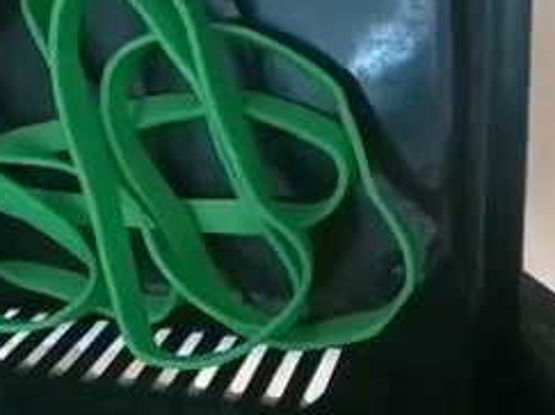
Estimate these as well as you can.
<question>Which one is deeper in the image, the surface at x=49, y=270 or the surface at x=243, y=23?</question>
<answer>It's the surface at x=49, y=270.</answer>
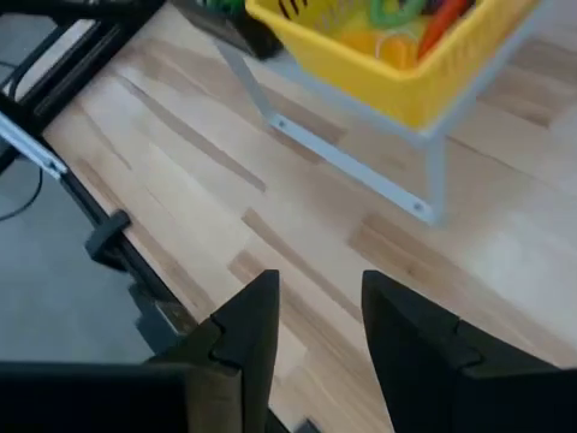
<question>Which one is deeper in the image, the surface at x=71, y=100 or the surface at x=370, y=365?</question>
<answer>It's the surface at x=71, y=100.</answer>
